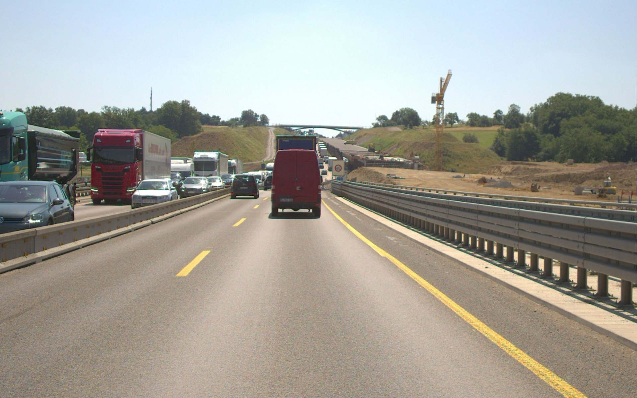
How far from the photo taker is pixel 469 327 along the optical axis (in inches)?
468

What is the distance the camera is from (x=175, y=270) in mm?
18671

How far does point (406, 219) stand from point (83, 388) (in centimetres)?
3104

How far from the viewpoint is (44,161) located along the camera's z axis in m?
39.9

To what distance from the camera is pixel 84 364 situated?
30.5ft

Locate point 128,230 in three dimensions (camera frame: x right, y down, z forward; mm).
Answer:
(-4894, 921, 29602)

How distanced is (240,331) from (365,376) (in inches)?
107

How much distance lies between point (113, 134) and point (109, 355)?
5193cm

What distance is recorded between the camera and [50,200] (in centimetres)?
2516

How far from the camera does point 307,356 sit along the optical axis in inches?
390

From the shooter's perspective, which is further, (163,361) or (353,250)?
(353,250)

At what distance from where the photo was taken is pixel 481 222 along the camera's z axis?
22762mm

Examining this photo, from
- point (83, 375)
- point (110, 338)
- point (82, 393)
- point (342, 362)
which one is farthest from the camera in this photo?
point (110, 338)

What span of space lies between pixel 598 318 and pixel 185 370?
17.0 ft

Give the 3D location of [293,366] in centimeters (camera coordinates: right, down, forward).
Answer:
(-19, 141, 942)

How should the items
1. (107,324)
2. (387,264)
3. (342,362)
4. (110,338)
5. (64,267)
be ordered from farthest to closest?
(387,264), (64,267), (107,324), (110,338), (342,362)

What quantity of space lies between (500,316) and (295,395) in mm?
5357

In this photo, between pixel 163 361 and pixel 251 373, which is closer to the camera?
pixel 251 373

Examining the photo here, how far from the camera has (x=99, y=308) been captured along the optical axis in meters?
13.2

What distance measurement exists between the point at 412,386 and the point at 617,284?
20.9 ft

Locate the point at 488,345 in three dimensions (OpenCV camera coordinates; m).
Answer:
(1.61, 1.40, 10.67)

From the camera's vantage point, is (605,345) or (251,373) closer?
(251,373)

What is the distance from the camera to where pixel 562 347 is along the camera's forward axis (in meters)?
10.5
